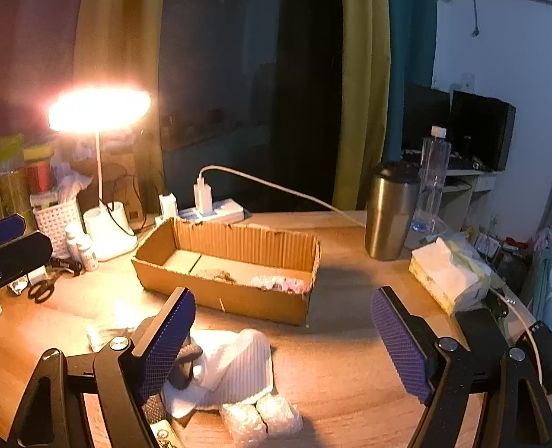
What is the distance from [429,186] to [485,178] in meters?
1.24

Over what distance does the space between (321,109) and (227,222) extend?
2.246 feet

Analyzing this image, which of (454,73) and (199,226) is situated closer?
(199,226)

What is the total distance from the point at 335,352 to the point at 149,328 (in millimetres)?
267

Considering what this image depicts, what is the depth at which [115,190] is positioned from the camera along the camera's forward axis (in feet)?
1.65

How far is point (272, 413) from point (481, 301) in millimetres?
359

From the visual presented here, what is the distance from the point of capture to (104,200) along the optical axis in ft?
1.59

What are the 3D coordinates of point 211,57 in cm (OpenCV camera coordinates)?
(-22.6, -57.1, 76.6)

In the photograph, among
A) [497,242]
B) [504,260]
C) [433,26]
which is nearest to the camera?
[433,26]

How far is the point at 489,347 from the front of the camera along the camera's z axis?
0.792 feet

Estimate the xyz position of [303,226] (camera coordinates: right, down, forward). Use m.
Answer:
(0.058, 0.005, 0.570)

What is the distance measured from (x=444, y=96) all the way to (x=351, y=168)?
3.253 ft

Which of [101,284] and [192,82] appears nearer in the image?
[101,284]

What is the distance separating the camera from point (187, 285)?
0.33m

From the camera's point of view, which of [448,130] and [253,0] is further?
[448,130]

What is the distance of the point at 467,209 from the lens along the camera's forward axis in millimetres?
1330

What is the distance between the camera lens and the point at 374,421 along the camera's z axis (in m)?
0.20

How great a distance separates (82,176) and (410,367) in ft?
1.95

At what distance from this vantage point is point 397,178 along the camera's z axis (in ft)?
1.23

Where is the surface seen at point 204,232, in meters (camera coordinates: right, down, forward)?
(-0.122, 0.015, 0.442)

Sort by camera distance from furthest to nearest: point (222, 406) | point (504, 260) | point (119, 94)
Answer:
1. point (504, 260)
2. point (119, 94)
3. point (222, 406)

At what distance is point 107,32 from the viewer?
41.3 cm

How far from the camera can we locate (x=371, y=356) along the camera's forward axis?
28.0 centimetres
